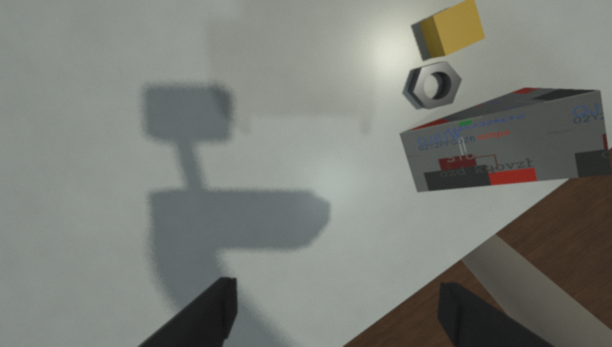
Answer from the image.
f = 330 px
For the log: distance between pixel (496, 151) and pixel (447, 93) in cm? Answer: 5.6 centimeters
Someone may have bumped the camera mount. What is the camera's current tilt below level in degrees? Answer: 74°
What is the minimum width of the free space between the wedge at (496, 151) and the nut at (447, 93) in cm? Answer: 1.2 centimeters
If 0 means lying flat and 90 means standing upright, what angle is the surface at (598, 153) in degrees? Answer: 34°
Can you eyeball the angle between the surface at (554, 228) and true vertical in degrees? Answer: 90°
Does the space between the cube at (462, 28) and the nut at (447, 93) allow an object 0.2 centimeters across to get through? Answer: yes
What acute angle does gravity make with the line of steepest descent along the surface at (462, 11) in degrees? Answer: 90°
